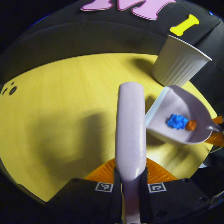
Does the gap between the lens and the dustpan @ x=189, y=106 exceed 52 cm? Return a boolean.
False

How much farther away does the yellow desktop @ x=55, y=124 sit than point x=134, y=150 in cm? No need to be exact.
11

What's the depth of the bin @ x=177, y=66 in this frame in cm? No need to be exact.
26

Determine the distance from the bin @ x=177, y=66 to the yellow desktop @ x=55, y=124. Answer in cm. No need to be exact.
42

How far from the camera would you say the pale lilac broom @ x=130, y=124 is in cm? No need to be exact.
11

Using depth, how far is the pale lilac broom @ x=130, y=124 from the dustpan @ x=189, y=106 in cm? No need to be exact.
27

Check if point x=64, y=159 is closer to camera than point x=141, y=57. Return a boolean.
True

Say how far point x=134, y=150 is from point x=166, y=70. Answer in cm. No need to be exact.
35

